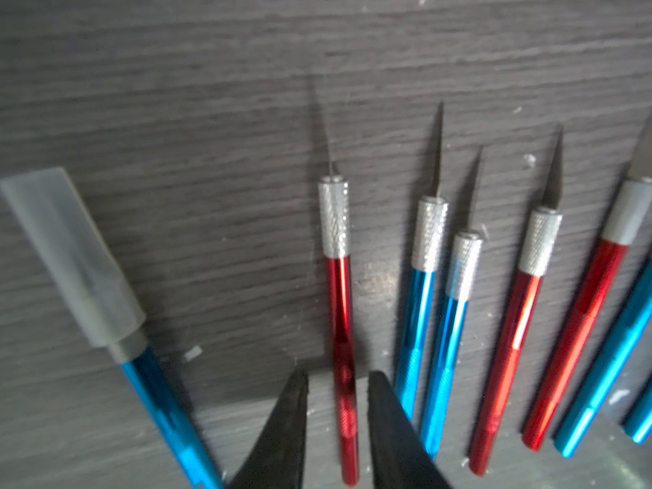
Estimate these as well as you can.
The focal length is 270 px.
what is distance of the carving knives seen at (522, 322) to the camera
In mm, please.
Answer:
95 millimeters from the camera.
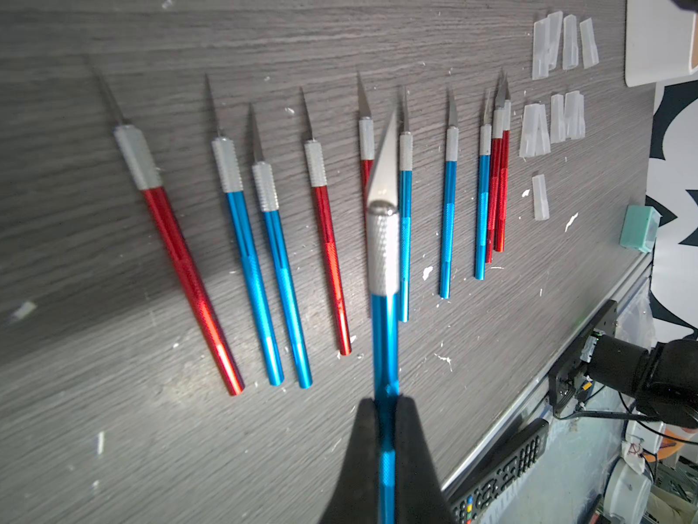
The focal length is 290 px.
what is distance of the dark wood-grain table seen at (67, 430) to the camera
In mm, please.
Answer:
125 millimeters from the camera.
